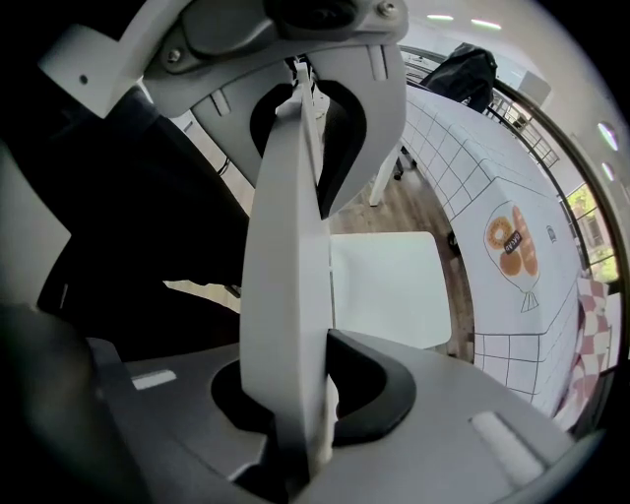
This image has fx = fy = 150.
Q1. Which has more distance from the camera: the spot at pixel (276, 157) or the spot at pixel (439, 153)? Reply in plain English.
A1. Seen from the camera, of the spot at pixel (439, 153) and the spot at pixel (276, 157) the further one is the spot at pixel (439, 153).

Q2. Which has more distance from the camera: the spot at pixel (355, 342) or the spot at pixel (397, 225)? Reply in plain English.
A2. Seen from the camera, of the spot at pixel (397, 225) and the spot at pixel (355, 342) the further one is the spot at pixel (397, 225).

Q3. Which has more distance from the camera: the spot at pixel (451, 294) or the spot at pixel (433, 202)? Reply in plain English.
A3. Seen from the camera, of the spot at pixel (433, 202) and the spot at pixel (451, 294) the further one is the spot at pixel (433, 202).

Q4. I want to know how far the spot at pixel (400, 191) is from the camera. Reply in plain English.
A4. The estimated depth of the spot at pixel (400, 191) from the camera is 40 in.

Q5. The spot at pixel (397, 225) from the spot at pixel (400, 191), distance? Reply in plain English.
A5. The distance separating the spot at pixel (397, 225) and the spot at pixel (400, 191) is roughly 13 in.

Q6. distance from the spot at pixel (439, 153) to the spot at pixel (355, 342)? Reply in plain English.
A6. The direct distance between the spot at pixel (439, 153) and the spot at pixel (355, 342) works out to 20 in.

